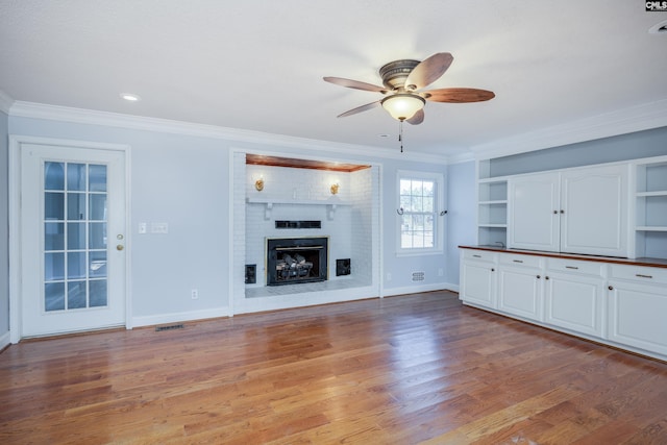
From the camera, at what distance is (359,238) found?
18.5 feet

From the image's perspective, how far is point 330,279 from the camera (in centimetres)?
573

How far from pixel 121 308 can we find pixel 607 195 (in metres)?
5.49

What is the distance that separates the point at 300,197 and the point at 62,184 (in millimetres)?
3120

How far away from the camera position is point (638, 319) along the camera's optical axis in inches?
121

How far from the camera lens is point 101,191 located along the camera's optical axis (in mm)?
3650

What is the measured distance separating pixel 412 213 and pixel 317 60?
3.71 metres

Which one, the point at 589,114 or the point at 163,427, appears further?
the point at 589,114

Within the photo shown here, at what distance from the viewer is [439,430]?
77.5 inches

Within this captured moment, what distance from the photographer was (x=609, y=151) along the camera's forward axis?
3768 millimetres

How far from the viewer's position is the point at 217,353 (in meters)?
3.07

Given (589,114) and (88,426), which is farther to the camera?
(589,114)

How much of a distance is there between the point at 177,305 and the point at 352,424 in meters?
2.78

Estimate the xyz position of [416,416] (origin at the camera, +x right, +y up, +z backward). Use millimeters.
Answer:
(529, -1238, -2109)

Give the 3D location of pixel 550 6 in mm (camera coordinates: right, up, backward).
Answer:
(1149, 1141, -1746)

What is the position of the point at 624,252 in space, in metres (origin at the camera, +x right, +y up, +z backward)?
(3.01, -0.31, -3.41)

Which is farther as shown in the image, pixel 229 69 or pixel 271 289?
pixel 271 289

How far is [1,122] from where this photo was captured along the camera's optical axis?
10.3 ft

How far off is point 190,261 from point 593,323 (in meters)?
4.49

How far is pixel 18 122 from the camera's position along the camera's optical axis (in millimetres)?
3297

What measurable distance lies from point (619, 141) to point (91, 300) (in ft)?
20.0

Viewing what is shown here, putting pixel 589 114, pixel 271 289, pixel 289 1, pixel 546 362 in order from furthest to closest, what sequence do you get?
pixel 271 289 → pixel 589 114 → pixel 546 362 → pixel 289 1

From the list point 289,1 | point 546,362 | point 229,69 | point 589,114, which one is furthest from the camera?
point 589,114
